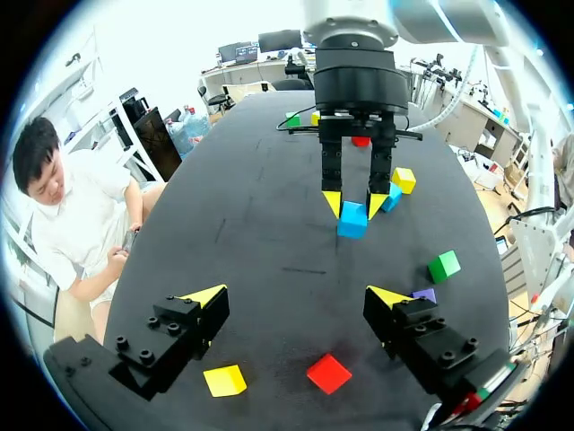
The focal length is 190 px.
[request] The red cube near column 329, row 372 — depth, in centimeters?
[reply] 12.8cm
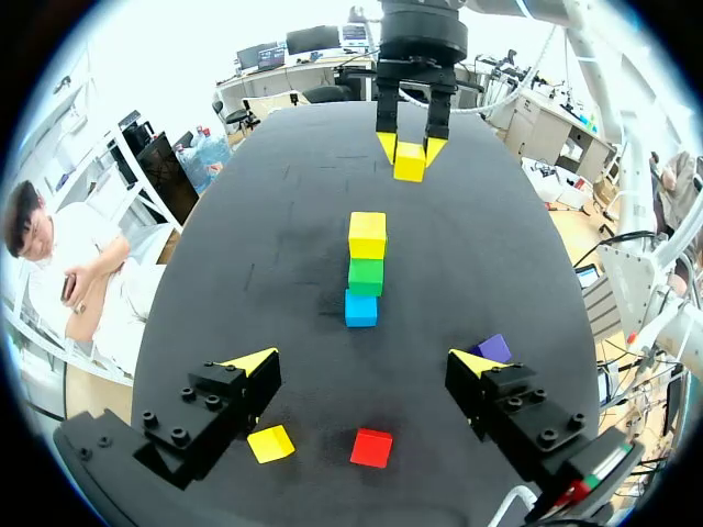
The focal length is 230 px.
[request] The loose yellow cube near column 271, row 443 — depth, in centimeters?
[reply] 15.1cm
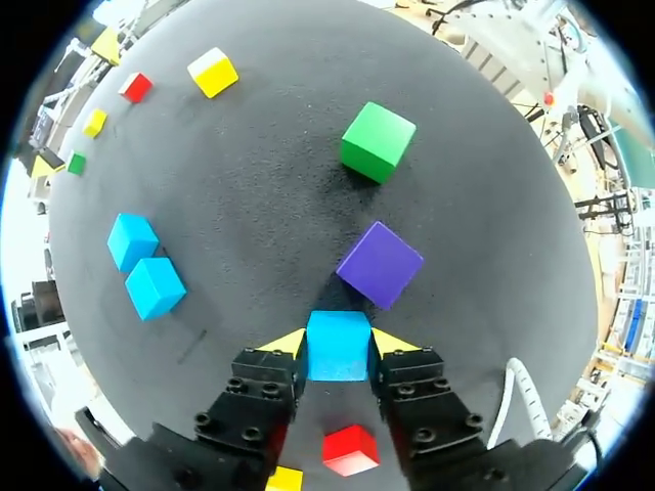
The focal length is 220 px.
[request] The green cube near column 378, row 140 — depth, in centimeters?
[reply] 9.5cm
